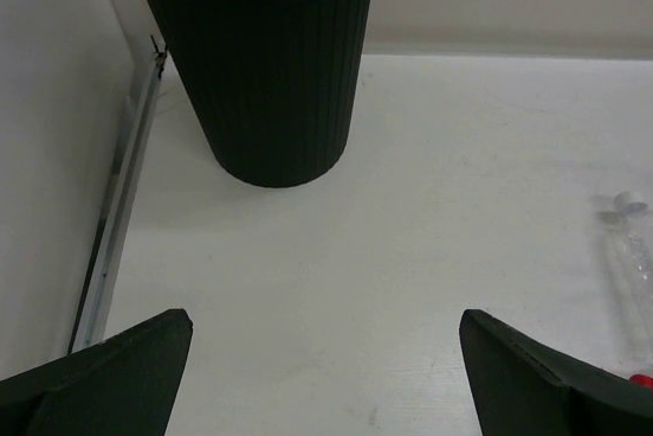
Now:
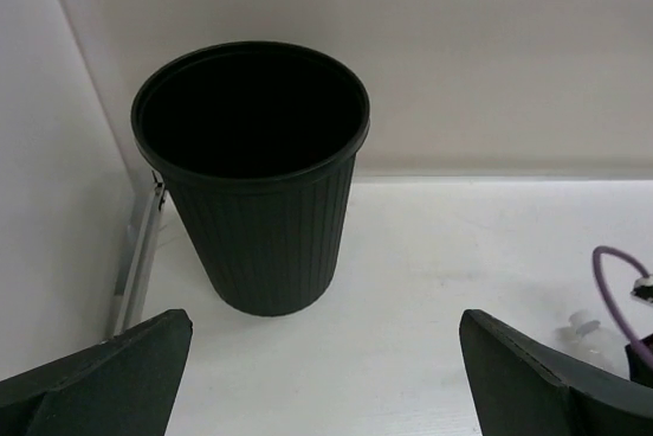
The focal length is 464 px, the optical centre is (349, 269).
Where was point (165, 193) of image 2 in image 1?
[165, 62]
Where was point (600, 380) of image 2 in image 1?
on the gripper
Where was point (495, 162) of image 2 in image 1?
[535, 34]
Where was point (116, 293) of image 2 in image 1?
[113, 171]
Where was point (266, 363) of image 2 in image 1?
[270, 236]
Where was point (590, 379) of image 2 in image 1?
on the gripper
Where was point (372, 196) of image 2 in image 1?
[392, 67]
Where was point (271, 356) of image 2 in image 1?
[275, 229]
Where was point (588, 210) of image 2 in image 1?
[639, 90]
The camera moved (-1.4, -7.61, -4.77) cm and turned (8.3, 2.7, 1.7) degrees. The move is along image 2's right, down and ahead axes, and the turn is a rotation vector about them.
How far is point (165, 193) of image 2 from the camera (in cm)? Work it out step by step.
In image 1: (165, 62)
Lens distortion: small
Without the rotation = (165, 62) rotated by (-8.3, -2.7, -1.7) degrees = (144, 141)
Parallax in y = 141 - 193 = -52 px
Pixels from centre = 141 - 269 = -128 px
Depth = (focal length * move down - pixels from centre * move ahead) / parallax = (464 * (-7.61) - (-128) * (-4.77)) / (-52) = (-3531.04 - 610.56) / (-52) = -4141.6 / (-52) = 79.6 cm
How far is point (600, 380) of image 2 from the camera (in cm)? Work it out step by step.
In image 1: it moves with the camera, so can't triangulate
Depth by eye: about 8.8 cm
